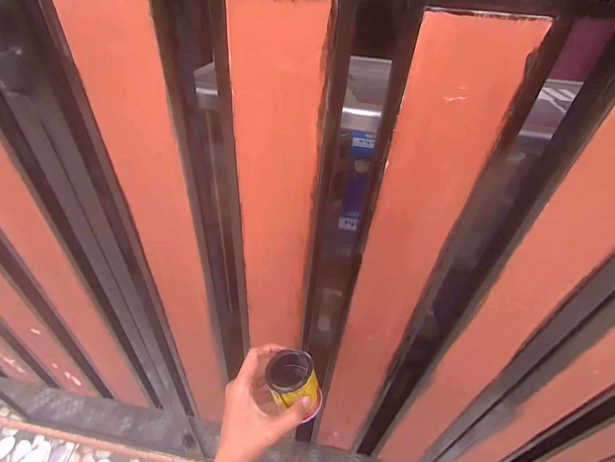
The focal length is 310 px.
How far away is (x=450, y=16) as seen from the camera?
0.816 feet

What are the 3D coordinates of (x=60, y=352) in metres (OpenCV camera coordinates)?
(-0.648, 0.319, 0.826)

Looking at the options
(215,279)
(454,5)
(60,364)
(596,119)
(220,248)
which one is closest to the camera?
(454,5)

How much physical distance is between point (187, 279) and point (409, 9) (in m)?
0.50

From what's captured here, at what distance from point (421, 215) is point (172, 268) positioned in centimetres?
40.9

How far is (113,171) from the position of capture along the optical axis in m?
0.41

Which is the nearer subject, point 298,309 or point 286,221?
point 286,221

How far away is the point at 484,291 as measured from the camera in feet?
1.39

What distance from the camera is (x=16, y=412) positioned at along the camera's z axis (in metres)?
1.28

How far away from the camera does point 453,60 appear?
267mm

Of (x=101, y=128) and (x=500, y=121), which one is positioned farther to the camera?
(x=101, y=128)

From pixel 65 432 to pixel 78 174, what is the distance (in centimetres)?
141.7

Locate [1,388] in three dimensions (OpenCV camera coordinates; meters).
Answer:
(-1.181, 0.607, 1.212)

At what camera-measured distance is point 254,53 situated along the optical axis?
0.948 ft

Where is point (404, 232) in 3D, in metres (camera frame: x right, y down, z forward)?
(0.120, 0.003, 0.388)

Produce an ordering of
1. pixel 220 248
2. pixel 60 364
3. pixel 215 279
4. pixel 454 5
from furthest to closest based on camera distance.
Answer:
pixel 60 364 > pixel 215 279 > pixel 220 248 > pixel 454 5

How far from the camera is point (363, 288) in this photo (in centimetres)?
46.0

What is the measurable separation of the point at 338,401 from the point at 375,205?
0.53 m

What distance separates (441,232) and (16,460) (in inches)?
70.62

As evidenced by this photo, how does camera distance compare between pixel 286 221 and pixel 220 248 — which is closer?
pixel 286 221

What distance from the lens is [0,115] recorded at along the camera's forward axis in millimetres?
386

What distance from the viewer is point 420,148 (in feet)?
1.04

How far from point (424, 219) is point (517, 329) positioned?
27.0 centimetres
